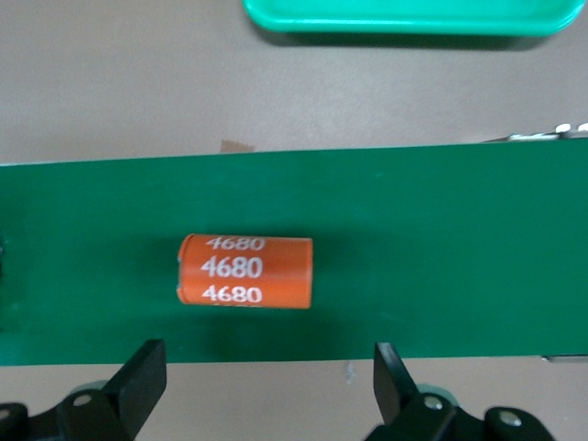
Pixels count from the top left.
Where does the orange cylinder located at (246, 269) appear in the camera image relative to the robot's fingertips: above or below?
above

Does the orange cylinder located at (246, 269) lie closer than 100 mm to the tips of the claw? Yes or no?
yes

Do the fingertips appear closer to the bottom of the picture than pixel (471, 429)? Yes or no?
no

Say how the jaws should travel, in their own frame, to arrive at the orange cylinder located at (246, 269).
16 mm left / 31 mm up / 31 mm forward

